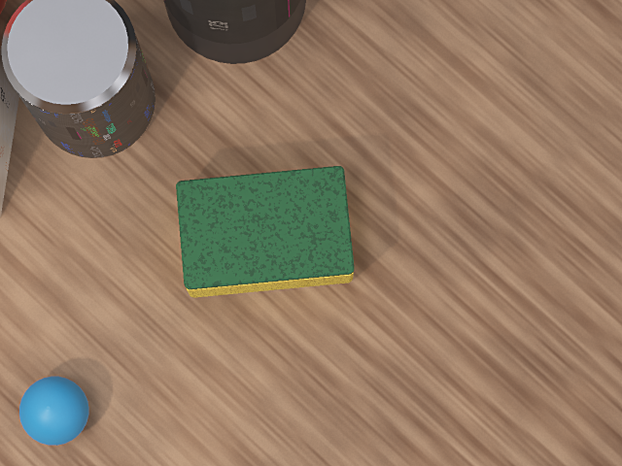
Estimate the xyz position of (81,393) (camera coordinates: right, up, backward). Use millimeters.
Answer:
(-132, -93, -885)

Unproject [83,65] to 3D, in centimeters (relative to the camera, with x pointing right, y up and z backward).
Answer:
(-12.4, 9.1, -83.6)

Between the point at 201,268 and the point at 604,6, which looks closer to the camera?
the point at 201,268

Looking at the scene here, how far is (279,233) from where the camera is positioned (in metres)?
0.891

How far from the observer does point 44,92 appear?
83.3cm

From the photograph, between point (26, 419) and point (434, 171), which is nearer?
point (26, 419)

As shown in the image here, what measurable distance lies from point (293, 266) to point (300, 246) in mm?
13

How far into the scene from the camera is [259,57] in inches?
37.29

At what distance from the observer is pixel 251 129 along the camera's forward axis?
942 millimetres

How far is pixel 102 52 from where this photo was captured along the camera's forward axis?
83.7cm

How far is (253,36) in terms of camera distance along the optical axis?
903mm

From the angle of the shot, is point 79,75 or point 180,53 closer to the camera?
point 79,75

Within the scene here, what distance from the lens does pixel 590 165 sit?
937 millimetres

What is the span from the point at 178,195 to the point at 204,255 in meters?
0.039

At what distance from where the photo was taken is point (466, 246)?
92.8cm

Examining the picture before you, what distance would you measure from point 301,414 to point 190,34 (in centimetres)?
23.6

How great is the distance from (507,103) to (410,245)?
108 mm
